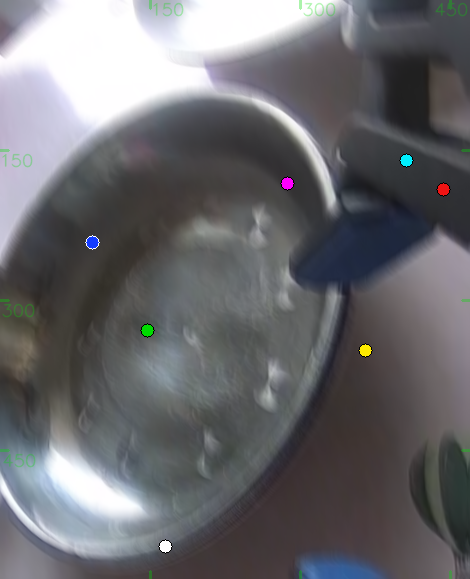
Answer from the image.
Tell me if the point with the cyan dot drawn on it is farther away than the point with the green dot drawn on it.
No.
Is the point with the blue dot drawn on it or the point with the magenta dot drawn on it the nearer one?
The point with the magenta dot drawn on it.
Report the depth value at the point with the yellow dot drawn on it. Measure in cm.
About 23.9 cm.
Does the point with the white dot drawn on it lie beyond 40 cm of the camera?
No.
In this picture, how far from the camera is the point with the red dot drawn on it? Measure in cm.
About 7.7 cm.
